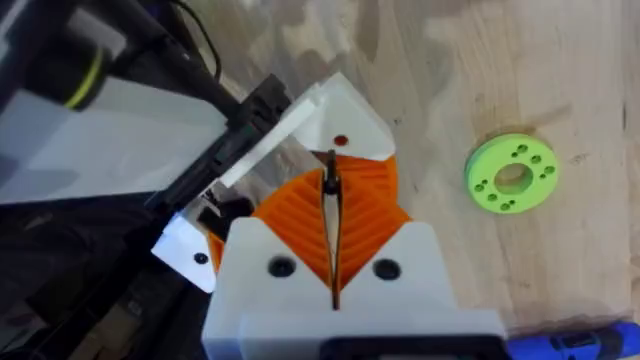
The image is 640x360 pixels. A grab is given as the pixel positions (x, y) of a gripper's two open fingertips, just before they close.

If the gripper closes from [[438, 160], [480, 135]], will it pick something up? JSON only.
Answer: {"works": false, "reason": "slips"}

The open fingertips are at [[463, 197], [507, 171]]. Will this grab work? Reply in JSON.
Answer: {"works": true}

